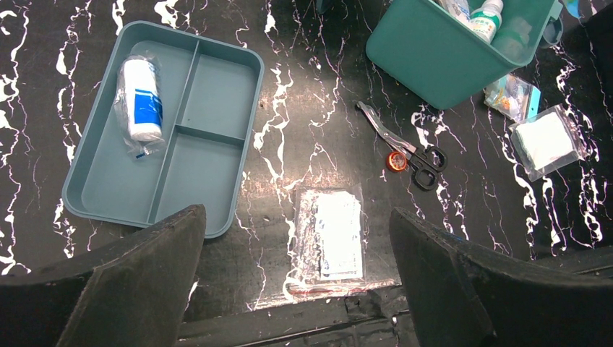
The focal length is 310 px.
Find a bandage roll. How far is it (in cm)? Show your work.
Location: (139, 99)
Endpoints: (131, 55), (143, 156)
Size in pixels = √((143 - 131)² + (156 - 55)²) = 102 px
Physical size ≈ 11.0 cm
Distance = focal length · physical size / size in pixels = 310 · 11.0 / 102 = 33.4 cm
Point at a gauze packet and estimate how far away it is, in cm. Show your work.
Location: (546, 141)
Endpoints: (535, 117), (558, 167)
Size in pixels = √((558 - 535)² + (167 - 117)²) = 55 px
Physical size ≈ 8.2 cm
Distance = focal length · physical size / size in pixels = 310 · 8.2 / 55 = 46.2 cm
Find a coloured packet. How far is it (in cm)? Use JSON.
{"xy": [511, 95], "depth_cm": 45.2}
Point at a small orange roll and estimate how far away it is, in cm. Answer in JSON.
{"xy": [396, 160], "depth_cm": 39.2}
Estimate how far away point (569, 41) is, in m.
0.531
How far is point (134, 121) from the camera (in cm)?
30.9
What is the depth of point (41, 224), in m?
0.297
